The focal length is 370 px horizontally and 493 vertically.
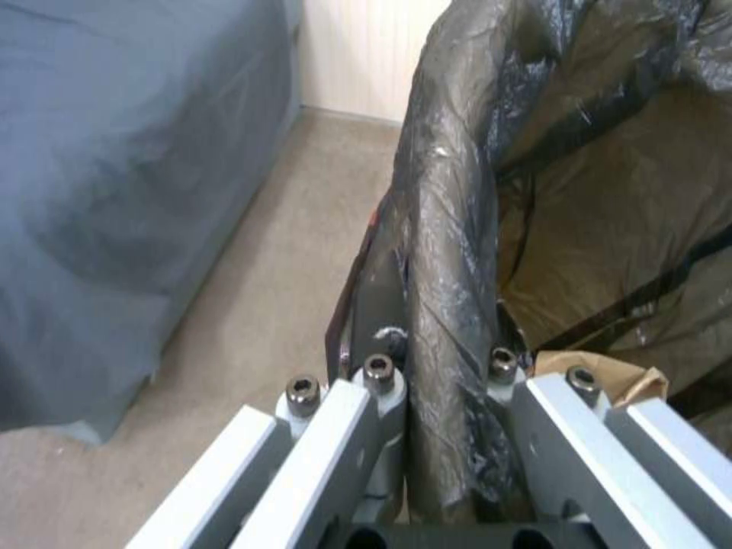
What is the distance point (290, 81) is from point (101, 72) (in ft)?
1.36

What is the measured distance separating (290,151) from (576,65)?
0.86m

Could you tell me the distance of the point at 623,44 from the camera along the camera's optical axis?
0.16 meters

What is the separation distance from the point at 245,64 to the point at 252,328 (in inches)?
13.38

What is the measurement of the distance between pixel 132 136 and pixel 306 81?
0.64 m

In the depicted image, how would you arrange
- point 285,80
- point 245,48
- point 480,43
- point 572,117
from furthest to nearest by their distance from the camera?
point 285,80
point 245,48
point 572,117
point 480,43

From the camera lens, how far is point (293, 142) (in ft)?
3.18

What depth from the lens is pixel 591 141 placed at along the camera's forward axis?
19.4cm

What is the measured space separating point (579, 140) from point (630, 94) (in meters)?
0.03

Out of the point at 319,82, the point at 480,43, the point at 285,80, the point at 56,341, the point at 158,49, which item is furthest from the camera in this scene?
the point at 319,82

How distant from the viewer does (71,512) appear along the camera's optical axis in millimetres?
487

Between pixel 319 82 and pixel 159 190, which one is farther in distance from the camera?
pixel 319 82

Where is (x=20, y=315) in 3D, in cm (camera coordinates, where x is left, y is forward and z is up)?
(31.2, 33.9, -2.3)

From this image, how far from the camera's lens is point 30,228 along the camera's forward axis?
0.35 meters

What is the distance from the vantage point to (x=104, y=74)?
49.2 centimetres

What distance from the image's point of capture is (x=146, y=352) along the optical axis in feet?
1.51

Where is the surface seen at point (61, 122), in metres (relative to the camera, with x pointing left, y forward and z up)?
(0.345, 0.423, 0.135)

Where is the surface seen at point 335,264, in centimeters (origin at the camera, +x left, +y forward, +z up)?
(5.9, 73.4, 2.3)

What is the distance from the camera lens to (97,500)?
1.625 ft

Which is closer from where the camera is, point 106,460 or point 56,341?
point 56,341

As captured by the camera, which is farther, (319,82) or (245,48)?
(319,82)

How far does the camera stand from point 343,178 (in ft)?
2.91

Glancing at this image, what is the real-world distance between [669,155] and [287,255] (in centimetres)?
63.6
